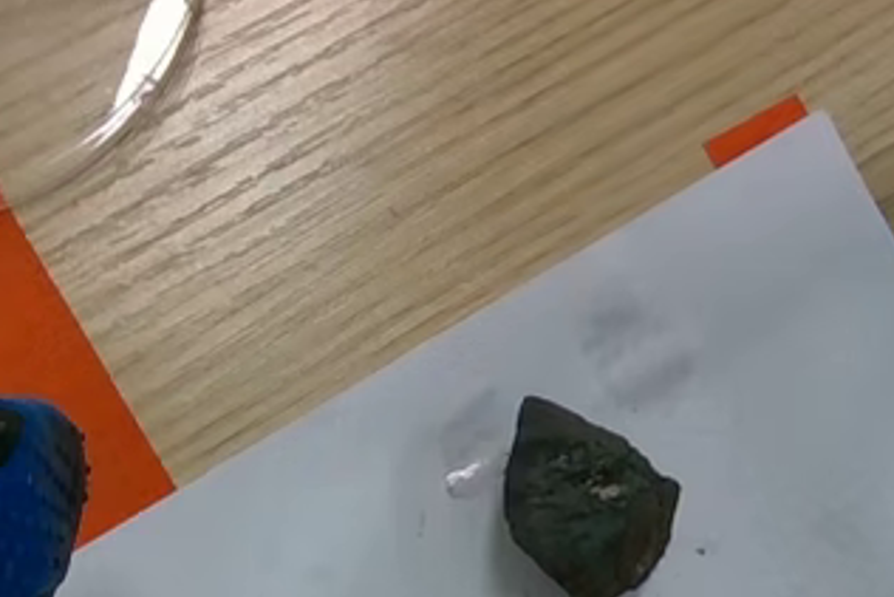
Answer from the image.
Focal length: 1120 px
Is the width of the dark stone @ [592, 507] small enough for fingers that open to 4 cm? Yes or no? yes
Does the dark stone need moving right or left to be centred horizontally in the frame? left
